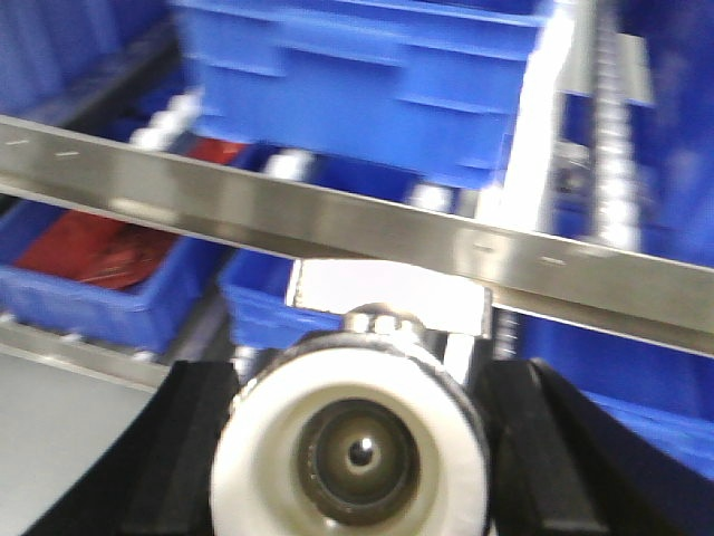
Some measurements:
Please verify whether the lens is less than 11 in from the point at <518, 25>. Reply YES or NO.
NO
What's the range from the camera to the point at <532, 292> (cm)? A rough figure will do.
48 cm
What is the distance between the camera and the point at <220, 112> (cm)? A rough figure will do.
55 cm
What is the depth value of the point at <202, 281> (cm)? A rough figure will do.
98 cm
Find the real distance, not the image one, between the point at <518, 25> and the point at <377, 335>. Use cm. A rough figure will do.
38 cm
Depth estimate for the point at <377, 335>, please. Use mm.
102 mm
